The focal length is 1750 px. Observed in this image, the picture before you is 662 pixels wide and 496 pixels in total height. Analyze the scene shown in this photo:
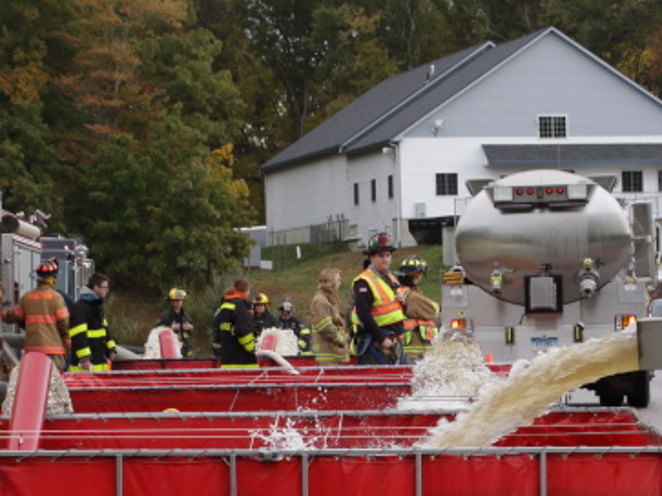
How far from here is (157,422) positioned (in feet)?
34.9

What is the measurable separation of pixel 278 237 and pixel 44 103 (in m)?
22.5

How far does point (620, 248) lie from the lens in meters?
20.5

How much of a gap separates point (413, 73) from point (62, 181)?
22.0 m

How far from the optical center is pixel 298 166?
243 ft

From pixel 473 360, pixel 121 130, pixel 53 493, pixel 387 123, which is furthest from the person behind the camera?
pixel 387 123

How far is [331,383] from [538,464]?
15.1 ft

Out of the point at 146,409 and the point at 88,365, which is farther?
the point at 88,365

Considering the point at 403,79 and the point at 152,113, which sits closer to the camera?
the point at 152,113

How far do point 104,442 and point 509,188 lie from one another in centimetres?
1095

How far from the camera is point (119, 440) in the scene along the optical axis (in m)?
10.2

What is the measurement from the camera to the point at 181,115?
2286 inches

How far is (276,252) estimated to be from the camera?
71.7 meters

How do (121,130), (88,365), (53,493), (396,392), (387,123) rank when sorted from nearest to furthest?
(53,493)
(396,392)
(88,365)
(121,130)
(387,123)

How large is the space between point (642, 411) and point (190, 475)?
43.8 feet

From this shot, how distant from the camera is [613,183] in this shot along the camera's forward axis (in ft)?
75.2

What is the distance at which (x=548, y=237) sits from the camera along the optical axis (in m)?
20.4

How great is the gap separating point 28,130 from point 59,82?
9.02 feet

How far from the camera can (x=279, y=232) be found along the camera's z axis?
75592mm

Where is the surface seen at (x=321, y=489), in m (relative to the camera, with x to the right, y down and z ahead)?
(-0.05, 1.20, 8.67)

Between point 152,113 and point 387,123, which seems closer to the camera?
point 152,113

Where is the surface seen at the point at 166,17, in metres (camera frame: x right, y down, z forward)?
(-5.36, -7.56, 58.09)

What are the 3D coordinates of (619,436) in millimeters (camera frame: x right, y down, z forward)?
(1640, 1075, 9842)
